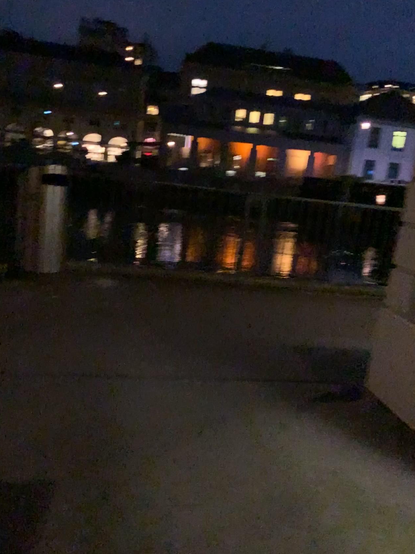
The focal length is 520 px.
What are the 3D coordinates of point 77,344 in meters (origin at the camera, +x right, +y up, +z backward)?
(-0.93, -0.48, -3.76)

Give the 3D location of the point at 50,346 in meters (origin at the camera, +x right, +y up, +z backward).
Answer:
(-1.10, -0.49, -3.67)

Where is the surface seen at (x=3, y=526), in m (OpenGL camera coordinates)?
(-0.75, -0.92, -1.93)

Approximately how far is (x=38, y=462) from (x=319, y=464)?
1.30 meters

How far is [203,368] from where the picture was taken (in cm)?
356

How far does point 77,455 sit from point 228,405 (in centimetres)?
96

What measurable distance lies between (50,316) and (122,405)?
169 centimetres

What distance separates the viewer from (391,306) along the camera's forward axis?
320 cm

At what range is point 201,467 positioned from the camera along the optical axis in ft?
7.78

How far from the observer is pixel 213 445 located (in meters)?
2.57

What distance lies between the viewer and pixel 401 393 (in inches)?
121

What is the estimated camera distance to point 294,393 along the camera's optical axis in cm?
332

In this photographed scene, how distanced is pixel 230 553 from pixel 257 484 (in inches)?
17.7

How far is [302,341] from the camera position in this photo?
4.36 metres

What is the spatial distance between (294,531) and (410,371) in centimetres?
138

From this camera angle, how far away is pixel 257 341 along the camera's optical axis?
4251 millimetres

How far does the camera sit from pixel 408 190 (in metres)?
3.05
